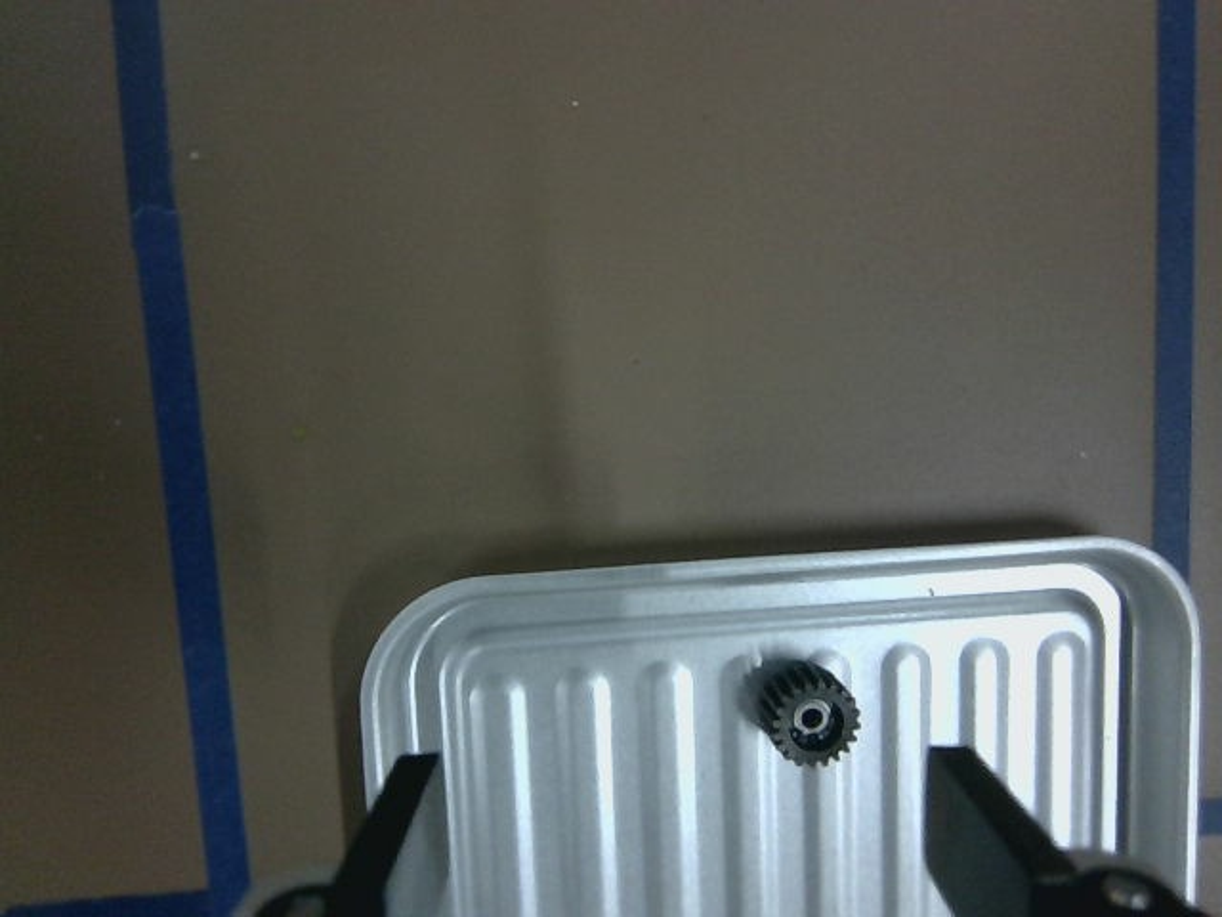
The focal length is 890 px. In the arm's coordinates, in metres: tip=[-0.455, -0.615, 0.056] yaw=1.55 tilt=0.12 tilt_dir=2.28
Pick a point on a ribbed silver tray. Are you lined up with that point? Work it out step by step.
Ribbed silver tray: at (575, 726)
Spot straight below the gripper: (644, 690)
Gap right in the picture: about -0.017 m
Gap up in the picture: about -0.007 m
Picture right, in the arm's axes = (cos(yaw), sin(yaw)) = (cos(1.55), sin(1.55)) = (0.021, 1.000)
Picture up, in the arm's axes = (-sin(yaw), cos(yaw)) = (-1.000, 0.021)
Move = gap right * picture right + gap up * picture up = -0.017 * (0.021, 1.000) + (-0.007) * (-1.000, 0.021) = (0.007, -0.017) m
Target = tip + move = (-0.455, -0.615) + (0.007, -0.017) = (-0.448, -0.632) m
Distance to move = sqrt(0.007^2 + (-0.017)^2) = 0.018 m
Lined up (within 0.02 m)? 0.018 < 0.02, so yes
